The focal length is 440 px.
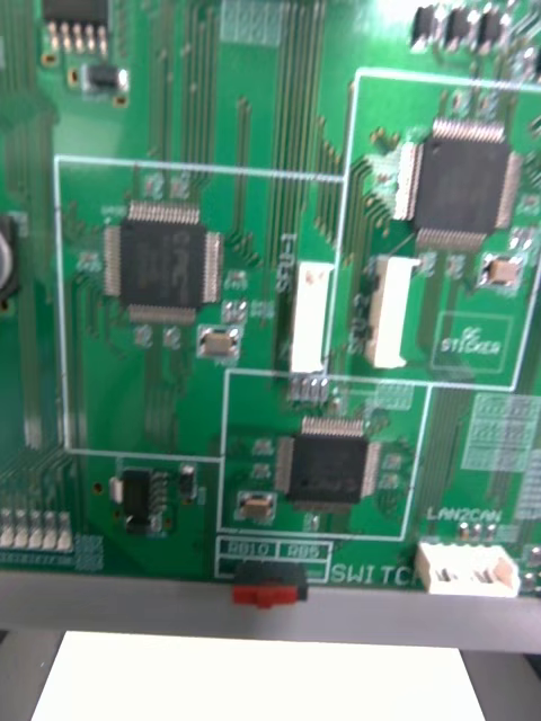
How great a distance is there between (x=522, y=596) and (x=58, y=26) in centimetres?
9.5

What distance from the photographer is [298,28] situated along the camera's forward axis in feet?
0.151

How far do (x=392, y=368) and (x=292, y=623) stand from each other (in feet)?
0.138

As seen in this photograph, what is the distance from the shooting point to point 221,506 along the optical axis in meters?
0.061

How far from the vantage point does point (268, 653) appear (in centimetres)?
23.1

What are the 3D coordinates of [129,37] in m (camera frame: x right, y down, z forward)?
(-0.014, -0.034, 0.046)

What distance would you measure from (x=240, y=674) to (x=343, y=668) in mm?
54

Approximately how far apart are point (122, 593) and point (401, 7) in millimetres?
82

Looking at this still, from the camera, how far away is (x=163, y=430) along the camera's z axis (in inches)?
2.28

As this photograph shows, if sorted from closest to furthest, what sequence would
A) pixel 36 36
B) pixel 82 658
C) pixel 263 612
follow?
pixel 36 36 → pixel 263 612 → pixel 82 658

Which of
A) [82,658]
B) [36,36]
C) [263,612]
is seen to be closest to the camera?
[36,36]

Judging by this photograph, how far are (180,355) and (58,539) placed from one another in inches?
1.29

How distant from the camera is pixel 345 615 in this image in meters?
0.067

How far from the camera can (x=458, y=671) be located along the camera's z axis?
0.224 meters

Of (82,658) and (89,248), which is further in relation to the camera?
(82,658)

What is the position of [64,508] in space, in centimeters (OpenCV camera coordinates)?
(-2.8, 2.0, 6.1)

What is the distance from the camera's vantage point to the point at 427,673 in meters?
0.226

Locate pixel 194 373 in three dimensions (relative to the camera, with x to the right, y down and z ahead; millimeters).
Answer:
(-9, 1, 56)

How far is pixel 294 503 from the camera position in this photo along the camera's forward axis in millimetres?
61

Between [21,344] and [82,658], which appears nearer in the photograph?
[21,344]

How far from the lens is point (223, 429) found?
5.8 centimetres

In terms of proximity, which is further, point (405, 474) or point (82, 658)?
point (82, 658)
